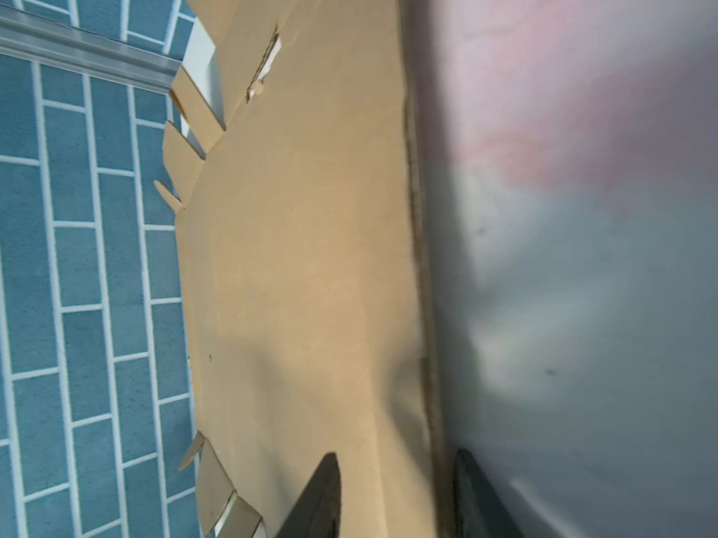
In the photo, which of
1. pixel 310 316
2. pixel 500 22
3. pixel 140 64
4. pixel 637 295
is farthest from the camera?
pixel 140 64

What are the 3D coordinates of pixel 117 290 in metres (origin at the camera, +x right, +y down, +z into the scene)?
(-0.300, 0.027, 0.441)

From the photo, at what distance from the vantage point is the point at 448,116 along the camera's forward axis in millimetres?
92

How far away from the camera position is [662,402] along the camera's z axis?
54 mm

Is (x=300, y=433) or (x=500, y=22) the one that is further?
(x=300, y=433)

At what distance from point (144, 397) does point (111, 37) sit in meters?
0.416

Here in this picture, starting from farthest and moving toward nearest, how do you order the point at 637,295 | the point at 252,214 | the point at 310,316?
1. the point at 252,214
2. the point at 310,316
3. the point at 637,295

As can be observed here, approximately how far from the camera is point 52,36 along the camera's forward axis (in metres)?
0.408

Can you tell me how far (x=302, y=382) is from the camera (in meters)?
0.168

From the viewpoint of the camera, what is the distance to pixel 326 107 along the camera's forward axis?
0.136 m

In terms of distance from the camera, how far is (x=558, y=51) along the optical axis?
0.068 metres

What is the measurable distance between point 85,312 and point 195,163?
0.771 feet

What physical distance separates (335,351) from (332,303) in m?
0.020

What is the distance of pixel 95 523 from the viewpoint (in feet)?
1.351

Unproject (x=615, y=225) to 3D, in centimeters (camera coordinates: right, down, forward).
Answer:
(5.2, -0.8, 6.0)

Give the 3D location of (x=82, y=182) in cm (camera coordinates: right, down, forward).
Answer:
(-32.7, -9.6, 43.1)

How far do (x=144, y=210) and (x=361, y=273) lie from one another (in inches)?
17.64

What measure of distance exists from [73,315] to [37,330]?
0.032m

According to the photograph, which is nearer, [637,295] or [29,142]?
[637,295]

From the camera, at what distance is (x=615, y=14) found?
60 mm

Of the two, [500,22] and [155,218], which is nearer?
[500,22]

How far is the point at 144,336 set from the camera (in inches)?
17.81

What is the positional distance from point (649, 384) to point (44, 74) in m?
0.592
